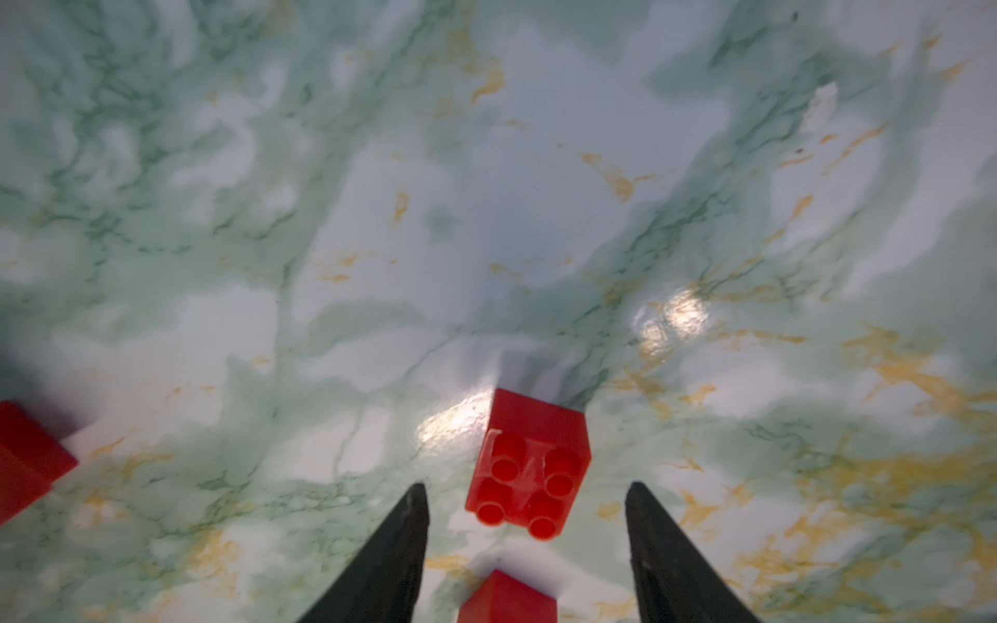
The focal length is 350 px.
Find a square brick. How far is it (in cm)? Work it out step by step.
Location: (531, 463)
Edge pixels: (479, 452), (582, 482)
Apparent span = sqrt((582 - 479)^2 + (482 - 452)^2) = 107 px
True span: about 3.0 cm
Distance = focal length * true span / apparent span = 350 * 3.0 / 107 = 9.8 cm
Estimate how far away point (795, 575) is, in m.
0.135
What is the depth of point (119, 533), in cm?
14.3
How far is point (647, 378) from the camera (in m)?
0.112
